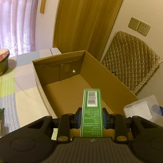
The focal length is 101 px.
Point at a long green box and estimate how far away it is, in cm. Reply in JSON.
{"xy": [92, 111], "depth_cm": 13.4}
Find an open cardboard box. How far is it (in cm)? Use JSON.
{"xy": [62, 62], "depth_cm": 35.0}
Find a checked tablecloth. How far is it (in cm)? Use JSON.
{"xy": [7, 87], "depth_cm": 30.4}
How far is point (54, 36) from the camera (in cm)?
52.7
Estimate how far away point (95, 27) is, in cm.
66.3
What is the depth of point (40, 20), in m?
0.730
